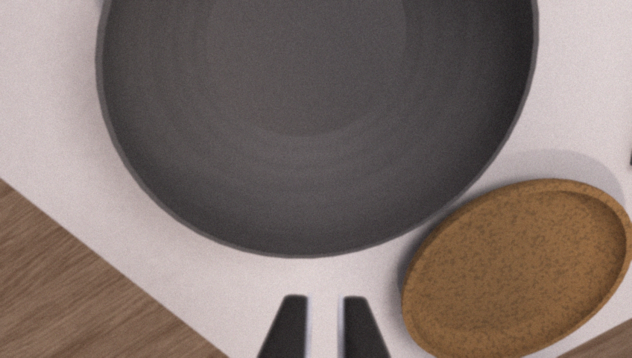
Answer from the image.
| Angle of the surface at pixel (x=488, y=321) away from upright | 90 deg |
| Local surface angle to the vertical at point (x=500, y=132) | 4 deg |
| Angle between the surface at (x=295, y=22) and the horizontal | 0 deg |
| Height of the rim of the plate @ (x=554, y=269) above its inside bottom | 15 mm |
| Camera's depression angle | 55 deg |
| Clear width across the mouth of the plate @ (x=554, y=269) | 134 mm |
